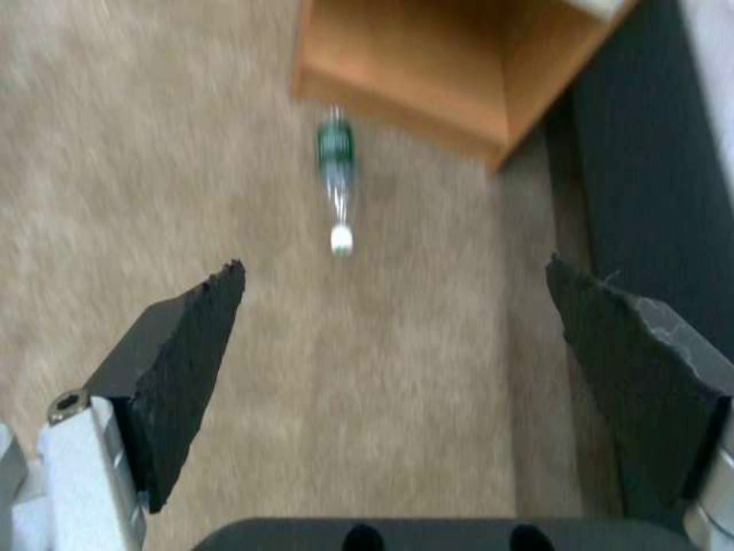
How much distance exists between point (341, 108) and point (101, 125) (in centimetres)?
35.9

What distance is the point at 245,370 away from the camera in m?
0.496

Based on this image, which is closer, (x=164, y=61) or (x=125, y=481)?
(x=125, y=481)

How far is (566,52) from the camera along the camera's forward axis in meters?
0.550

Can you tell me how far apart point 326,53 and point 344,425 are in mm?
426

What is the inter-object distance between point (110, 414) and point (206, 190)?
0.529m

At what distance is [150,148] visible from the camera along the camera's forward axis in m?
0.540

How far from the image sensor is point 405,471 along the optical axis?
52.2 cm

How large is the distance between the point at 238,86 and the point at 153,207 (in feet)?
0.675

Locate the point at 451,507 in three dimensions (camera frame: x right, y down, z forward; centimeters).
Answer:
(11.9, 24.6, 52.6)

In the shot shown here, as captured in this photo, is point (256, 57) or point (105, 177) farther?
point (256, 57)

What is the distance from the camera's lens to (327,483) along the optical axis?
486 mm

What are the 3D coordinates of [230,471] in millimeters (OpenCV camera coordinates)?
(-169, 181, 458)

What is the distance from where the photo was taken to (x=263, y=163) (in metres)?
0.590

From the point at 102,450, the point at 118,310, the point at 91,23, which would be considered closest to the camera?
the point at 102,450

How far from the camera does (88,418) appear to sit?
0.216 ft

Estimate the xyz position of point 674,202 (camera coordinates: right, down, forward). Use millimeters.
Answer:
(378, -68, 457)

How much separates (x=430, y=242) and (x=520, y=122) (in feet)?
0.715

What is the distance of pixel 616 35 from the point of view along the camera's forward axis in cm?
54.0

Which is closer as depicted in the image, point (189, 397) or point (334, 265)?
point (189, 397)

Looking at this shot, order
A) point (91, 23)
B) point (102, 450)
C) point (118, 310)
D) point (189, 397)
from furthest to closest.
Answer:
point (91, 23) → point (118, 310) → point (189, 397) → point (102, 450)

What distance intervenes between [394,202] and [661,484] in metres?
0.572

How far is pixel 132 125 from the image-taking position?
0.541 m
